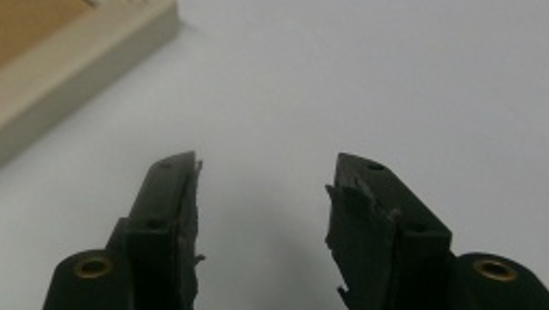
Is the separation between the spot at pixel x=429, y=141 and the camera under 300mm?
yes
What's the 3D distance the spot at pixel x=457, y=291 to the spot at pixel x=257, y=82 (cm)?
15
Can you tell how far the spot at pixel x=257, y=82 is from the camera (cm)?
20
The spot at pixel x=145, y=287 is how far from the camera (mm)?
72
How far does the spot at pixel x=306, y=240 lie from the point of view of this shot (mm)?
163
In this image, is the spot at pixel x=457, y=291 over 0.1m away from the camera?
no
